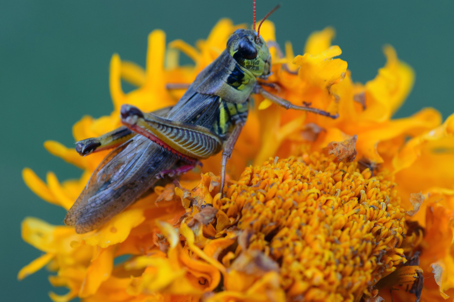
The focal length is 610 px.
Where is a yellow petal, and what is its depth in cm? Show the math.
Pixel: (394, 131)
Edge pixels: (357, 149), (438, 112)
Size in the image = sqrt((438 - 357)^2 + (149 - 112)^2) = 89 px
Real size: about 1.1 cm
Depth = focal length * real size / size in the image = 610 * 1.1 / 89 = 7.5 cm
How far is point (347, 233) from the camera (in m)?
0.063
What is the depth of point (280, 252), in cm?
6.1
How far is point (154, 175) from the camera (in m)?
0.072
